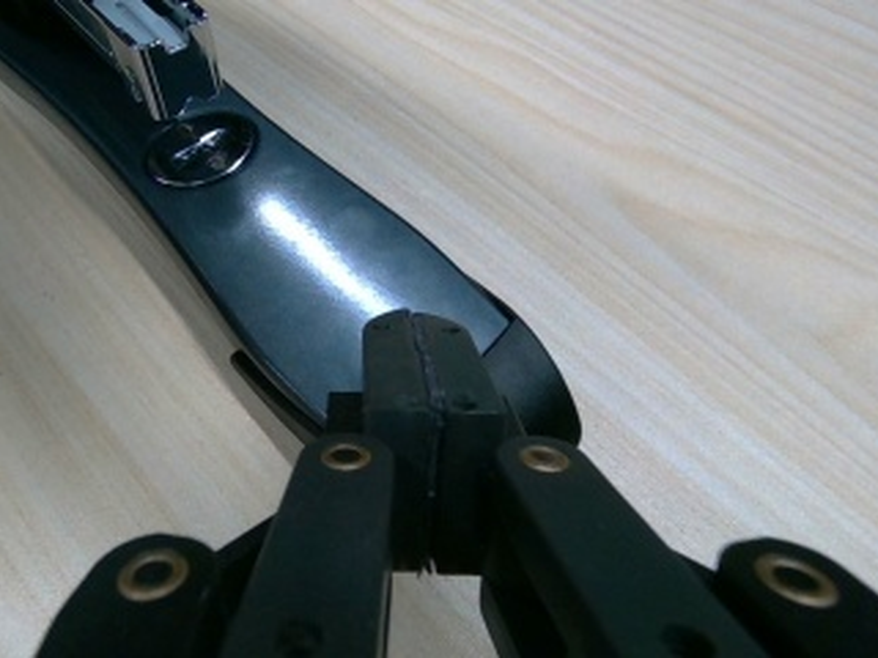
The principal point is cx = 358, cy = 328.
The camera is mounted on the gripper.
- in camera coordinates (x right, y down, z forward), what is the position of the chrome staple channel? use cm.
= (-4.3, -5.7, 12.1)
- Express the location of the round metal rivet relative to the camera as a 3D vector in cm, with the axes being x right, y down, z forward.
= (-3.7, -4.3, 14.3)
